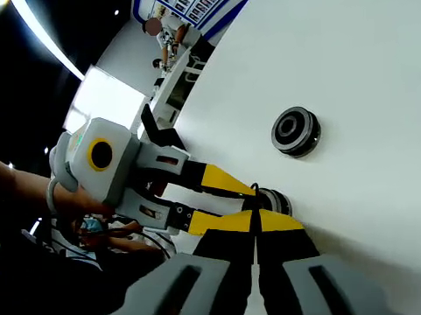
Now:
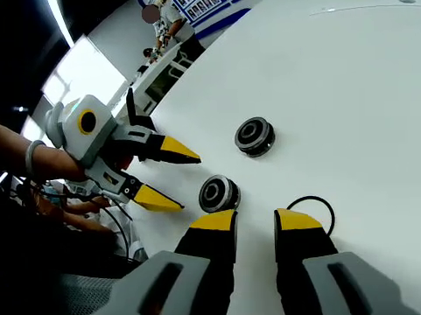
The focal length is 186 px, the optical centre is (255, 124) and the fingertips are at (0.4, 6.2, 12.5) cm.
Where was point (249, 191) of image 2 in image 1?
[303, 200]
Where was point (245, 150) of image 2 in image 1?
[288, 151]
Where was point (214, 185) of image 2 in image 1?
[259, 203]
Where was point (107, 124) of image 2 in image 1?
[127, 150]
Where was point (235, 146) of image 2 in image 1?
[274, 148]
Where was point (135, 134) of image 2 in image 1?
[165, 160]
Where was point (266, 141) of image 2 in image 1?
[312, 135]
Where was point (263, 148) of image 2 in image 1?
[311, 144]
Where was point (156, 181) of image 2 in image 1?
[207, 203]
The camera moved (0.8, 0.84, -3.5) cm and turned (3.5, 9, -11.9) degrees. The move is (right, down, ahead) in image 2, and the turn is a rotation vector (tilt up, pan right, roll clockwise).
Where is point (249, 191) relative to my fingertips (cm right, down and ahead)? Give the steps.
Match in image 1: (303, 200)
Lens distortion: too large to triangulate
Depth by eye ≈ 17.1 cm
Right of the camera ≈ -0.5 cm
Down from the camera ≈ 6.5 cm
From the fingertips = (right, down, depth) − fingertips = (-0.5, 6.5, 17.1) − (0.4, 6.2, 12.5) = (-0.9, 0.3, 4.6) cm
If I closed now, would that point be between the fingertips? no
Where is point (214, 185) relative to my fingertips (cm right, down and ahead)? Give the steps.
Match in image 1: (259, 203)
Lens distortion: small
With the camera's turn undone = (259, 203) rotated by (-3.5, -9, 11.9) degrees = (211, 214)
Disparity in y = 214 − 185 = 29 px
Pixels from centre = 214 − 124 = 90 px
Depth = (focal length × move down − pixels from centre × move ahead) ÷ disparity = (186 × 0.84 − 90 × (-3.5)) ÷ 29 = (156.24 − (-315)) ÷ 29 = 471.24 ÷ 29 = 16.2 cm
Right of the camera ≈ -3.8 cm
Down from the camera ≈ 5.6 cm
From the fingertips = (right, down, depth) − fingertips = (-3.8, 5.6, 16.2) − (0.4, 6.2, 12.5) = (-4.2, -0.6, 3.7) cm
If I closed now, would that point be between the fingertips? no
